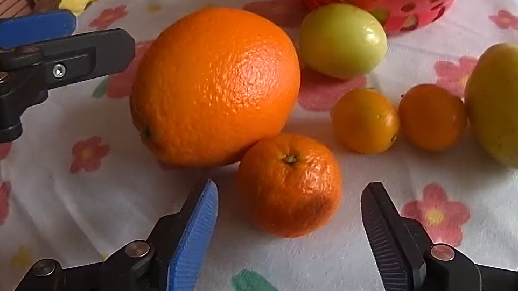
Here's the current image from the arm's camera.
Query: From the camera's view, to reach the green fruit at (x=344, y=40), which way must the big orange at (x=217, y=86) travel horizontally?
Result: right
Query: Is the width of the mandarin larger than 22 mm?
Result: yes
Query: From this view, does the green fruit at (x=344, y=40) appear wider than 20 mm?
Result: yes
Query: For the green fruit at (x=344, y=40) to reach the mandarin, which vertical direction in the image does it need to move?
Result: down
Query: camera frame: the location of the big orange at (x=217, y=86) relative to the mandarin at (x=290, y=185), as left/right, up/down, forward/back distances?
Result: 29 mm left, 38 mm up, 6 mm forward
